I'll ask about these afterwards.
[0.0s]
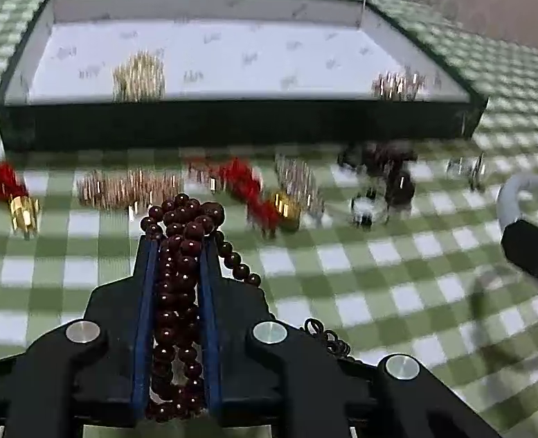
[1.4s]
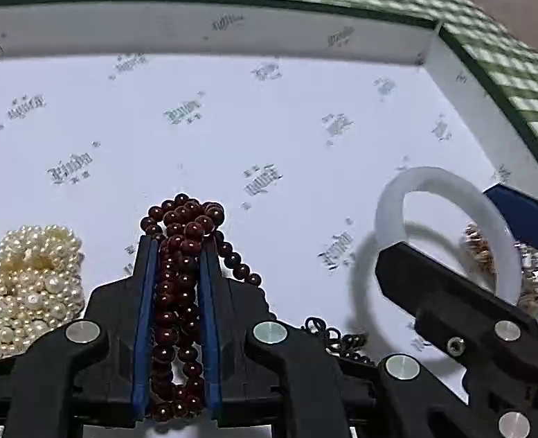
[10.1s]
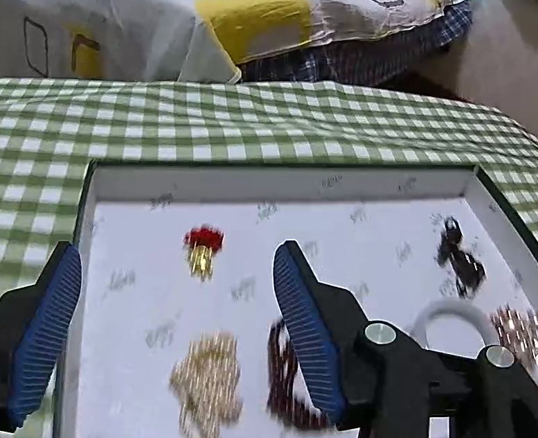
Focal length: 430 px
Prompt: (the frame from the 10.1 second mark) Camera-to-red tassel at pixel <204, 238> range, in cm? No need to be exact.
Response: 28

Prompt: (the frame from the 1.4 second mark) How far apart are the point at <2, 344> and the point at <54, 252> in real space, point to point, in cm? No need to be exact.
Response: 3

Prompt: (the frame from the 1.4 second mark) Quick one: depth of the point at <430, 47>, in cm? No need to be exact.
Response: 27

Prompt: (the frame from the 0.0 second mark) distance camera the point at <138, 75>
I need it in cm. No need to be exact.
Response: 27

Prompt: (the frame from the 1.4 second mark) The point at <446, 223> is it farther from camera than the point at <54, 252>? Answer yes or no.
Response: yes

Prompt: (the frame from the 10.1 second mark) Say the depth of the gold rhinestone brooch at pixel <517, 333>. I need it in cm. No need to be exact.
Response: 26

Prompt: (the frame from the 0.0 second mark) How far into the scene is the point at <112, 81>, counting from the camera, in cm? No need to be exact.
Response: 28

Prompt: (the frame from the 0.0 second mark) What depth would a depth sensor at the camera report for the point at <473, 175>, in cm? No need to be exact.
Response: 26

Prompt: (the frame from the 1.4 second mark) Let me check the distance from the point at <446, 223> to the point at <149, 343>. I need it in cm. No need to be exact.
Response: 16

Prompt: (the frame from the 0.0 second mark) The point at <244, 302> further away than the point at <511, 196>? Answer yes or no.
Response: no

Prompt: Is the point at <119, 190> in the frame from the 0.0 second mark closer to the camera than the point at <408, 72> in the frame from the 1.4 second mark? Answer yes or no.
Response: yes

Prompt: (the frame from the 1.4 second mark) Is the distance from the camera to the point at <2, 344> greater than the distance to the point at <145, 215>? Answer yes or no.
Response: no

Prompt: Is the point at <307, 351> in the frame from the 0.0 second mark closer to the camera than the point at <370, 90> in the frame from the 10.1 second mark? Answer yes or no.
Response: yes

